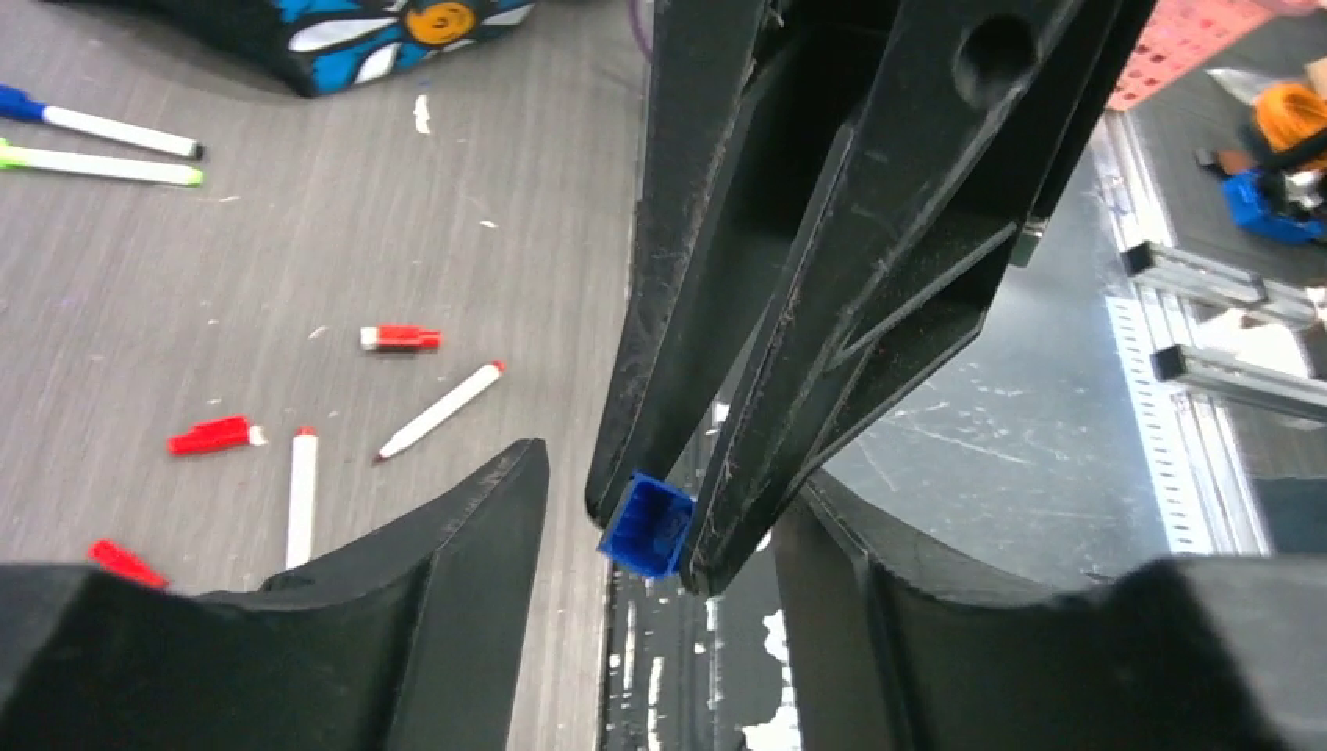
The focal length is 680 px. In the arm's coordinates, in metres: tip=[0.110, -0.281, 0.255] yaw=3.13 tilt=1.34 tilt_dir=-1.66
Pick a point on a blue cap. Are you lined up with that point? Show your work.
Blue cap: at (642, 540)
Going straight down, the gripper lands at: (652, 460)
Offset right in the picture ≈ -0.013 m
Offset up in the picture ≈ -0.025 m
Picture right, in the arm's axes = (cos(yaw), sin(yaw)) = (cos(3.13), sin(3.13)) = (-1.000, 0.012)
Picture up, in the arm's axes = (-sin(yaw), cos(yaw)) = (-0.012, -1.000)
Move = offset right * picture right + offset up * picture up = -0.013 * (-1.000, 0.012) + (-0.025) * (-0.012, -1.000) = (0.013, 0.025) m
Goal = tip + move = (0.110, -0.281) + (0.013, 0.025) = (0.123, -0.256) m
Length of the move = sqrt(0.013^2 + 0.025^2) = 0.028 m
Lined up (within 0.02 m)? 0.028 >= 0.02, so no
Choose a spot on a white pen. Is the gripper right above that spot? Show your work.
White pen: at (485, 376)
Going straight down, the gripper lands at: (652, 460)
Offset right in the picture ≈ -0.025 m
Offset up in the picture ≈ 0.122 m
Picture right, in the arm's axes = (cos(yaw), sin(yaw)) = (cos(3.13), sin(3.13)) = (-1.000, 0.012)
Picture up, in the arm's axes = (-sin(yaw), cos(yaw)) = (-0.012, -1.000)
Move = offset right * picture right + offset up * picture up = -0.025 * (-1.000, 0.012) + 0.122 * (-0.012, -1.000) = (0.024, -0.122) m
Goal = tip + move = (0.110, -0.281) + (0.024, -0.122) = (0.134, -0.403) m
Length of the move = sqrt(0.024^2 + (-0.122)^2) = 0.124 m
Lined up (within 0.02 m)? 0.124 >= 0.02, so no
